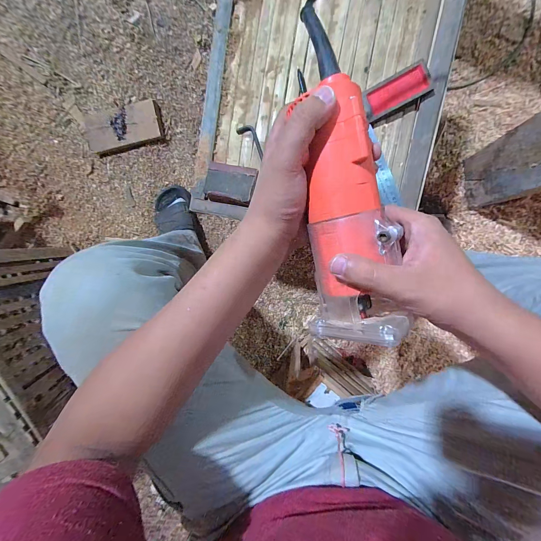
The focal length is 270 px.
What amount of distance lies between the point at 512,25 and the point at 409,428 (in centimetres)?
90.4

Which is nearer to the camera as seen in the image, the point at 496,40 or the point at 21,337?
the point at 21,337

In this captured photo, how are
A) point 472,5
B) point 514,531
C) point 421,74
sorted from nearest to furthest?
point 514,531 → point 421,74 → point 472,5

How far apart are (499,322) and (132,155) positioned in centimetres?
91.5

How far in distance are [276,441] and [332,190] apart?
1.062ft

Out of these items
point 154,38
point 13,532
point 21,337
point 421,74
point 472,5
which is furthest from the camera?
point 154,38

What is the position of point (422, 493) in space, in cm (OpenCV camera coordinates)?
(17.7, 25.9, 30.9)

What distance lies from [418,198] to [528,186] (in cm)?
28.6

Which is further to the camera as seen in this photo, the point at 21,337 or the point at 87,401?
the point at 21,337

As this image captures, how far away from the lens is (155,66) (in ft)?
2.50

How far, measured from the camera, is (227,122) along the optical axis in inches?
16.40

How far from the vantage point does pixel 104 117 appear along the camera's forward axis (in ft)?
2.55

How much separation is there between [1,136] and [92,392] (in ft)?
3.09

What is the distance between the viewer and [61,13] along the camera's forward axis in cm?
79.0

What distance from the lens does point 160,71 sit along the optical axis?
2.489 ft

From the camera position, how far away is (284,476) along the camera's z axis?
0.33 metres

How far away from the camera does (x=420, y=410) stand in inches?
13.44

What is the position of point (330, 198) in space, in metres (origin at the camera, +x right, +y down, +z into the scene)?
(0.050, -0.060, 0.221)

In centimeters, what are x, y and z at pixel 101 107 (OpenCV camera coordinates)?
(-51.0, -49.2, 80.3)

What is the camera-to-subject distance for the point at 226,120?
0.42 m

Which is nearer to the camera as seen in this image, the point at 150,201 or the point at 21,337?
the point at 21,337

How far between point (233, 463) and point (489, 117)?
0.88 metres

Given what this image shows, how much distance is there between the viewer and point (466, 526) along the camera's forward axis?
29.3cm
